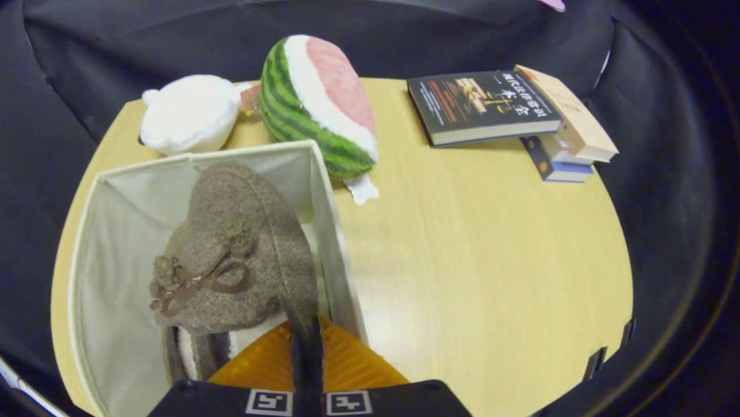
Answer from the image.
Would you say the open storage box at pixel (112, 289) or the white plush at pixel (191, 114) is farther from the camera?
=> white plush
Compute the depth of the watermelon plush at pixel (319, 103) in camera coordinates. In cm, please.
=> 27.2
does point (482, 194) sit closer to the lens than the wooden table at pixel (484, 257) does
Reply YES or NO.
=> NO
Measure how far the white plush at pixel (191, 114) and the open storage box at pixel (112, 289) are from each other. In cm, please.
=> 26.9
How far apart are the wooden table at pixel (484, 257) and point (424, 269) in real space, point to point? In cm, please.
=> 9.2
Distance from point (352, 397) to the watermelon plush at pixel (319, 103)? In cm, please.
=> 29.5
